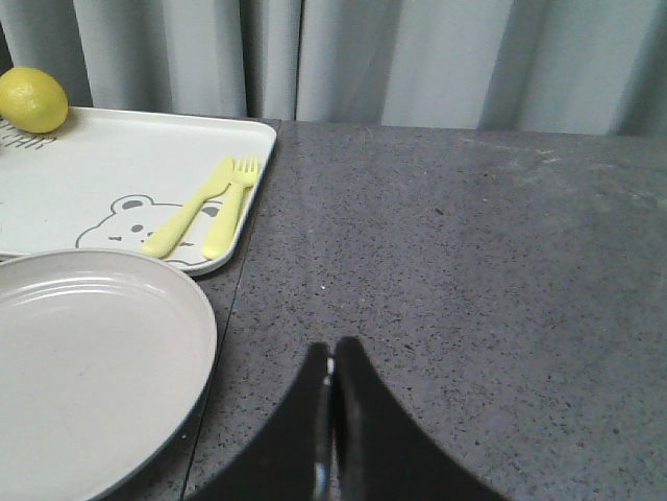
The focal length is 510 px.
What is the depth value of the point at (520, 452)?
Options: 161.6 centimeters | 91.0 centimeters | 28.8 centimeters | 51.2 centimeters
28.8 centimeters
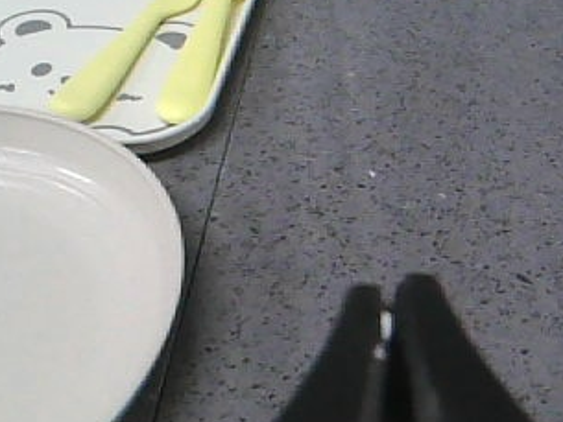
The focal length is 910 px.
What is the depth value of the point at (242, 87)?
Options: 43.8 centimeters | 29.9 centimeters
43.8 centimeters
